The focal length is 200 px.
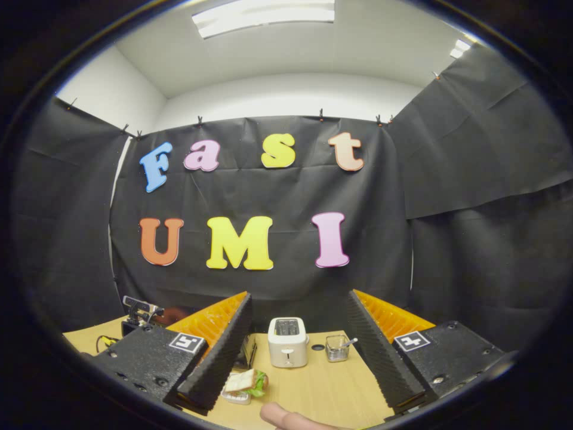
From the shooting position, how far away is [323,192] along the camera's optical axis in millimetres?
947

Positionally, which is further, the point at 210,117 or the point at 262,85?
the point at 262,85

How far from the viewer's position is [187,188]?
38.62 inches

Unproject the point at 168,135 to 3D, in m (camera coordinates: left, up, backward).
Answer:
(0.816, 0.619, -1.018)

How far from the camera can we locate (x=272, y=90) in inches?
53.83

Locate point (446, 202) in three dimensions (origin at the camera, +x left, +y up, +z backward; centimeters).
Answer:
(-67.1, 6.7, -59.1)

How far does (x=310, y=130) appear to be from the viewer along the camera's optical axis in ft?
3.386

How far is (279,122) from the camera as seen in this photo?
1034 mm

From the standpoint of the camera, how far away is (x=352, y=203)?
2.995 ft

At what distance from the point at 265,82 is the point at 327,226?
5.361 feet

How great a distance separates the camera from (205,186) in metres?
0.990

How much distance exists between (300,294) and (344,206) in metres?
0.538

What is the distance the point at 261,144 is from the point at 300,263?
760 mm

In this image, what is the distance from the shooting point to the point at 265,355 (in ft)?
1.818

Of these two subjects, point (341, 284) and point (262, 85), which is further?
point (262, 85)

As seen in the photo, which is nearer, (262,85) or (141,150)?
(141,150)

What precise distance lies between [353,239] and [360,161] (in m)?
0.484

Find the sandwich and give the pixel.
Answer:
[245, 380]
